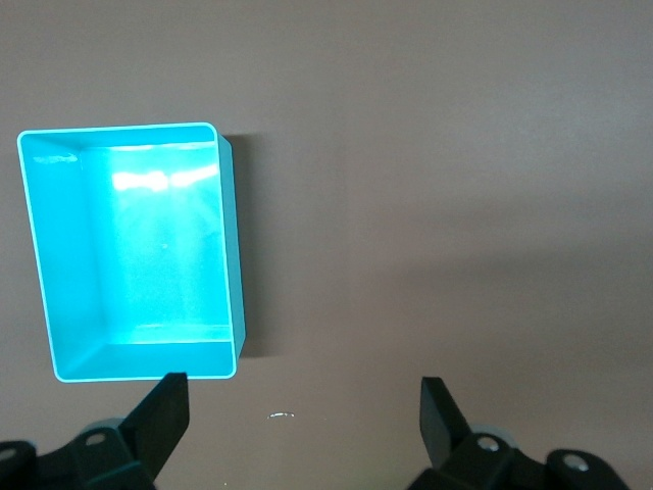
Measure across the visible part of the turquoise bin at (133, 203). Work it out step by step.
True size ≈ 24.9 cm
Edges: (37, 261), (238, 246)
Size in pixels = √((238 − 37)² + (261 − 246)²) = 202 px
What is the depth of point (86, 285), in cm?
57.2
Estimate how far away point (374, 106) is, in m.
0.55
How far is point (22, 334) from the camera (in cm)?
61.0
